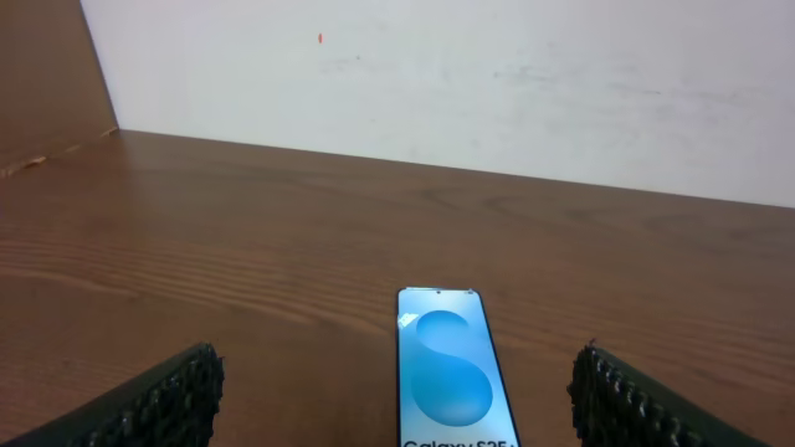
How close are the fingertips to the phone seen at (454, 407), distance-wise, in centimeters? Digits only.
20
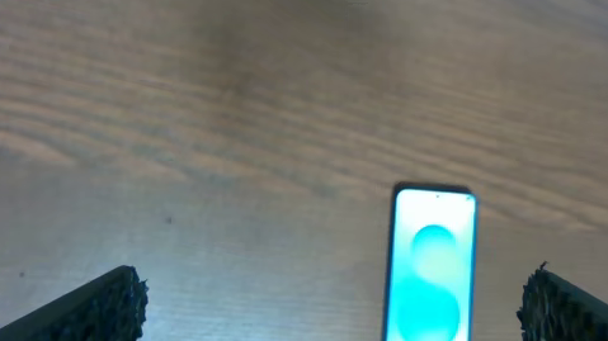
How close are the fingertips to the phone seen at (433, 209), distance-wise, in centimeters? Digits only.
26
